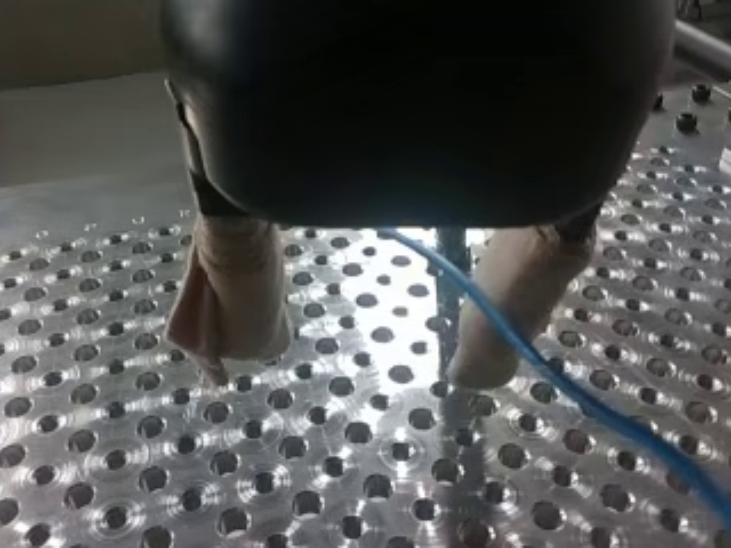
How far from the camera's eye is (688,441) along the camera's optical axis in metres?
0.202

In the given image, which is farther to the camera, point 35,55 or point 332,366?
point 35,55

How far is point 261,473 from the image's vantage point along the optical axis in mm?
194

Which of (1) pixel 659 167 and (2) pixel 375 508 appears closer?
(2) pixel 375 508

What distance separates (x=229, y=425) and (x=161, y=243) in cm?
11.0

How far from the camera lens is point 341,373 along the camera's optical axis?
0.226 metres

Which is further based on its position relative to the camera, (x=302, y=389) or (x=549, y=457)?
(x=302, y=389)

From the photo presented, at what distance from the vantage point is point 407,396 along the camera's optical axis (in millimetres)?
217

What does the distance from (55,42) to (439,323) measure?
231.7 cm

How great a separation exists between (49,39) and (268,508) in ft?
7.754

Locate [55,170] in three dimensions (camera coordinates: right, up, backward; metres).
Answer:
(-0.801, 0.269, -1.783)

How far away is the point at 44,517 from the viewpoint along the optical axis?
0.602ft

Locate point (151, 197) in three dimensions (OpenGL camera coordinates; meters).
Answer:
(-0.099, 0.035, -0.320)

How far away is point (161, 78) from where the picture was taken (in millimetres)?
2268

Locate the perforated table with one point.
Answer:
(19, 457)

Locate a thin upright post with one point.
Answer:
(451,245)

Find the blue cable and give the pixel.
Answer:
(581,396)

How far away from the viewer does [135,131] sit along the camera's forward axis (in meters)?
1.958

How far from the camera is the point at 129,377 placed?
0.740 ft

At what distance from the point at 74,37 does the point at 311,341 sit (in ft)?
7.533
